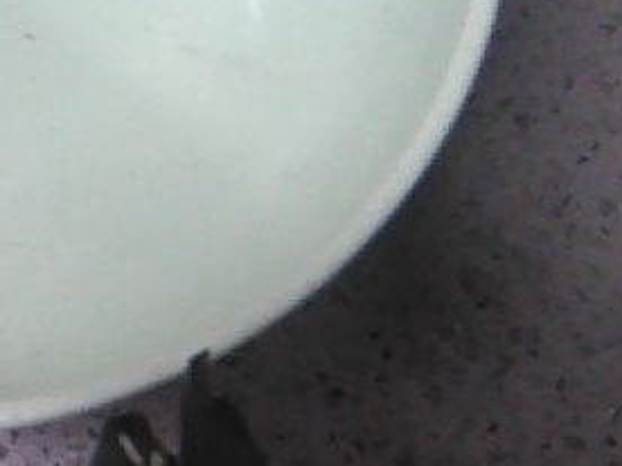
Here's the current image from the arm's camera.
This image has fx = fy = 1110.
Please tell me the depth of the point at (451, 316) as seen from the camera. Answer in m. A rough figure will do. Roughly 0.18m.
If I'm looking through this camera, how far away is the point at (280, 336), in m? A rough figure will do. Roughly 0.18m.
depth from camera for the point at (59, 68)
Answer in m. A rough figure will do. Roughly 0.18m.
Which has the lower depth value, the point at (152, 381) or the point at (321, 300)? The point at (152, 381).
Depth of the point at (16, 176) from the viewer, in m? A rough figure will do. Roughly 0.18m.
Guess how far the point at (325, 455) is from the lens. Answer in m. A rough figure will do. Roughly 0.17m.
